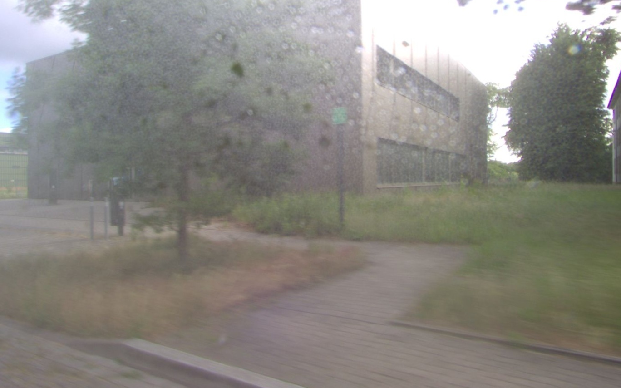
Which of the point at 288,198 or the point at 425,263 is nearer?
the point at 425,263

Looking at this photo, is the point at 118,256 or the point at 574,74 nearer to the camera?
the point at 118,256

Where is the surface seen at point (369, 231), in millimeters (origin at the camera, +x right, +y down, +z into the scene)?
(1413, 860, 10898)

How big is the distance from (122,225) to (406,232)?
25.3ft

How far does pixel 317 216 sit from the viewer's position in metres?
11.5

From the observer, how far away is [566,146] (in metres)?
42.0

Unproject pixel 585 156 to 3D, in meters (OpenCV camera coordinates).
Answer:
(26.59, -3.54, 44.49)

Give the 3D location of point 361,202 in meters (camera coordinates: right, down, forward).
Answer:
(1.77, 0.28, 15.88)

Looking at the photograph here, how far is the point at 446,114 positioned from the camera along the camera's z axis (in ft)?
103

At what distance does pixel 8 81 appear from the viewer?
19.4ft

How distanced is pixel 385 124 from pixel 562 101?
31.8m

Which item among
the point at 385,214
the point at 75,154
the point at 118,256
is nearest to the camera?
the point at 75,154

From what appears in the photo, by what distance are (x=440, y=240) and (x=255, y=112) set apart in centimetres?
613

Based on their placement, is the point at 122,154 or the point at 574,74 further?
the point at 574,74

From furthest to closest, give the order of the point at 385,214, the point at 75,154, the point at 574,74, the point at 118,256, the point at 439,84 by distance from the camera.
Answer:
the point at 574,74
the point at 439,84
the point at 385,214
the point at 118,256
the point at 75,154

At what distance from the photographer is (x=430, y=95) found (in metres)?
28.0

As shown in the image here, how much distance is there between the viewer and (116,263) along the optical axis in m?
7.27

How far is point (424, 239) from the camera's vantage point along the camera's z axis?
10.3m

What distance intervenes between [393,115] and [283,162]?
14959 millimetres

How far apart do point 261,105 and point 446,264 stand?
4.18 m

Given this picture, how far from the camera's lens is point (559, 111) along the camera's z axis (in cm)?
4496

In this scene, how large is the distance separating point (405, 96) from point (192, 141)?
64.3 ft

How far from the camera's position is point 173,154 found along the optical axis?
287 inches
